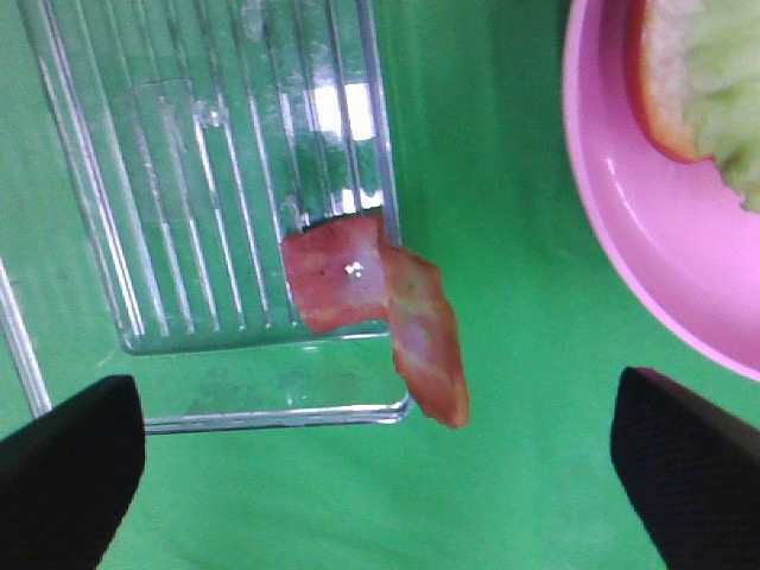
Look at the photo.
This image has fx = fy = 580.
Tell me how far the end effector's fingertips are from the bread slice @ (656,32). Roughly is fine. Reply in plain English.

Straight-line range from the fingertips to the bread slice: 14 cm.

